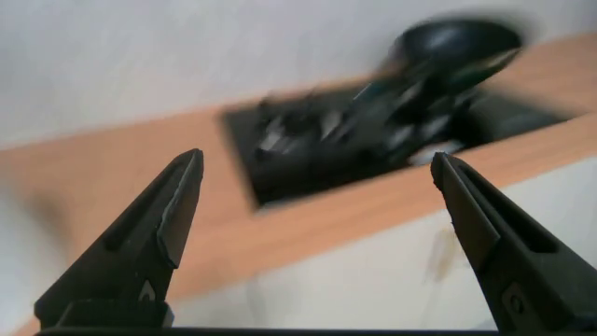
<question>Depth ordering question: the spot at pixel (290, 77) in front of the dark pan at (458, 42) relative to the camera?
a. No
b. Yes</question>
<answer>a</answer>
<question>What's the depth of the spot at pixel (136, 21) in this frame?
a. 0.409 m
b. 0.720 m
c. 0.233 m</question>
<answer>b</answer>
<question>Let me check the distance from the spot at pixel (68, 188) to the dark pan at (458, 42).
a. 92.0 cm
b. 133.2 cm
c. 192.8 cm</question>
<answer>a</answer>
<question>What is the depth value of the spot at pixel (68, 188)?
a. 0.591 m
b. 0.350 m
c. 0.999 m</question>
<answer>a</answer>
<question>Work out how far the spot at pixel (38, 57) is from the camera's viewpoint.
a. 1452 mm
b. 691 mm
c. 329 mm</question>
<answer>b</answer>
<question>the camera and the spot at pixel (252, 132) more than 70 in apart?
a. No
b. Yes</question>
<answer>a</answer>
